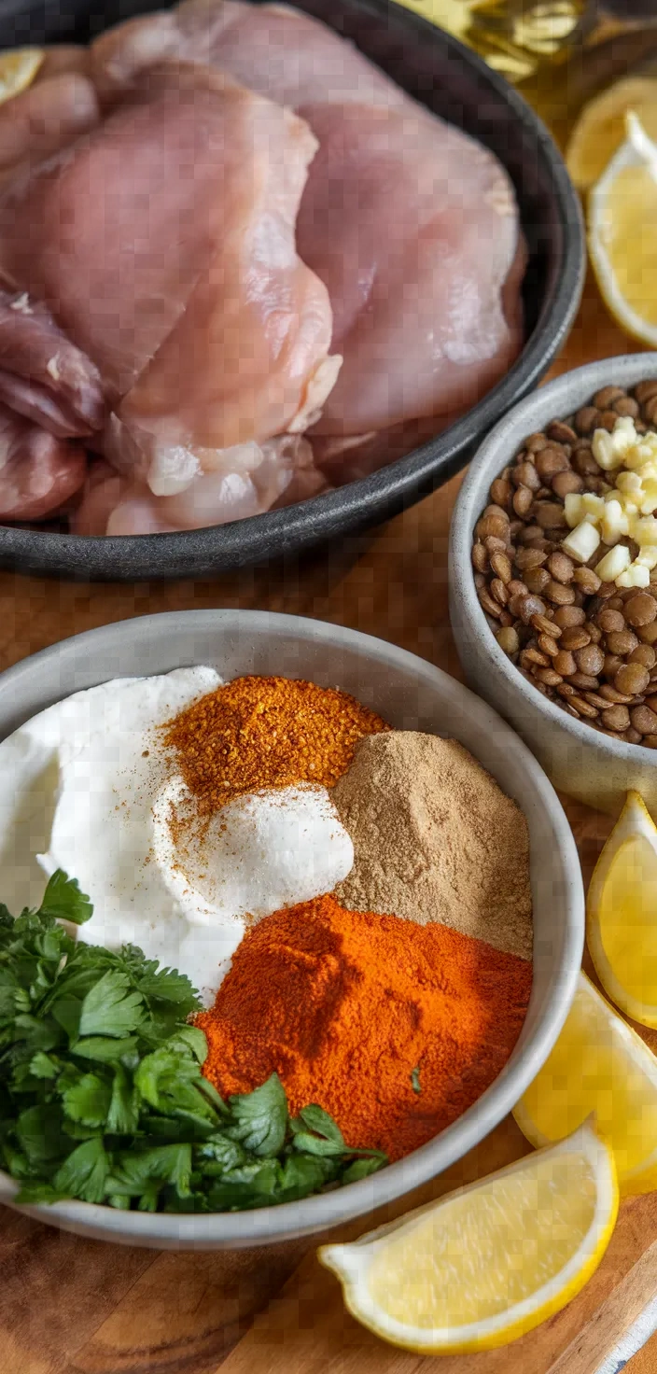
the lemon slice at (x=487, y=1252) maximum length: 0.066 meters.
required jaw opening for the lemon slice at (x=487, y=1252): 0.035 meters.
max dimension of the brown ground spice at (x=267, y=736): 0.055 meters.
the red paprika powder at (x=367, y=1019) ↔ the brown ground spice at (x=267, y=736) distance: 0.081 meters.
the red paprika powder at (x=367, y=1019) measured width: 0.074 meters.
